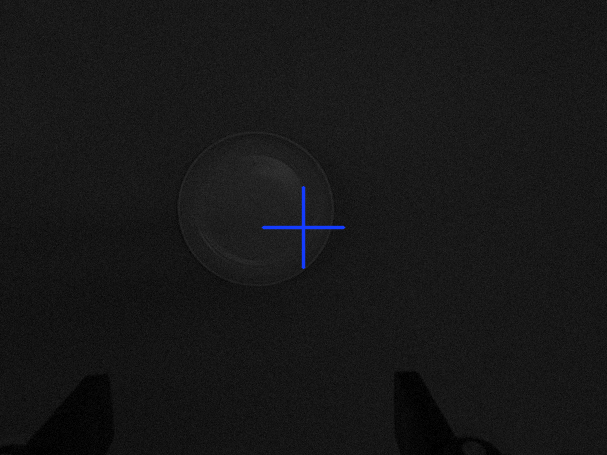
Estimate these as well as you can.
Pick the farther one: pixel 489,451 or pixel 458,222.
Pixel 458,222, by depth.

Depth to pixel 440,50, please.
60.5 cm or so.

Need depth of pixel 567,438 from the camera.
Roughly 68.7 cm from the viewpoint.

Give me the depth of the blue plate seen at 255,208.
About 62.4 cm from the camera.

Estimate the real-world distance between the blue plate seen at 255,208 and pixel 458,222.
Around 26.8 cm, point to point.

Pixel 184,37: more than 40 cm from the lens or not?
yes

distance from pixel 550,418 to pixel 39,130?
I get 79.1 cm.

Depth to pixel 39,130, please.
Around 60.5 cm.

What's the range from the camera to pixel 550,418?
Estimated at 68.2 cm.

